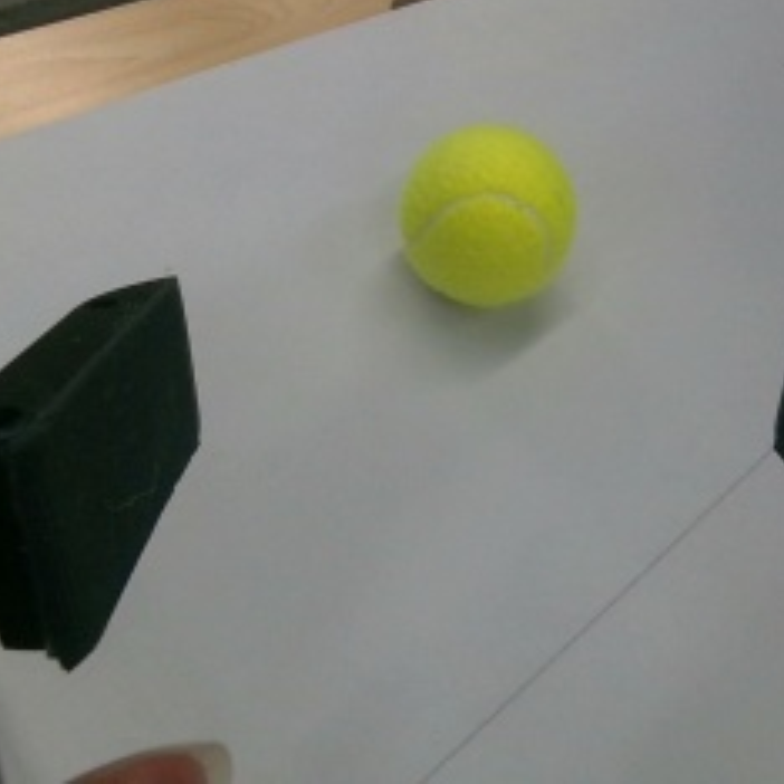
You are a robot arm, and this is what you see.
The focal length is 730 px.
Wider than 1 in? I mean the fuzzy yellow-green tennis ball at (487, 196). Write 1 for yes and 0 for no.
1
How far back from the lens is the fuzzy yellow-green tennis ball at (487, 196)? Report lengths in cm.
24.5 cm.
